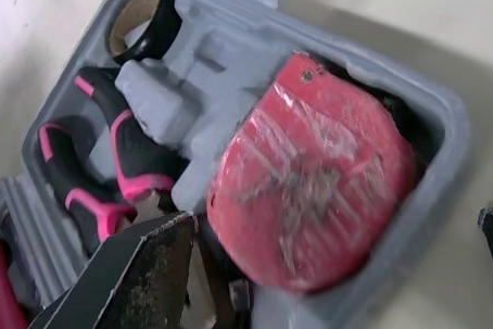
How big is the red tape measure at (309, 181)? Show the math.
True size ≈ 5.4 cm
Opposite edges: (246, 275), (369, 93)
Size in pixels = √((369 − 246)² + (275 − 93)²) = 220 px
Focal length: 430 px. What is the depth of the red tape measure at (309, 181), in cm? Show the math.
Depth = focal length × true size / size in pixels = 430 × 5.4 / 220 = 10.6 cm
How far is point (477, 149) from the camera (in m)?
0.10
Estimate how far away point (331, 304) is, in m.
0.10
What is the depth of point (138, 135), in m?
0.16
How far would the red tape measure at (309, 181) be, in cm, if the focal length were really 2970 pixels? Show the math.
Depth = focal length × true size / size in pixels = 2970 × 5.4 / 220 = 72.9 cm
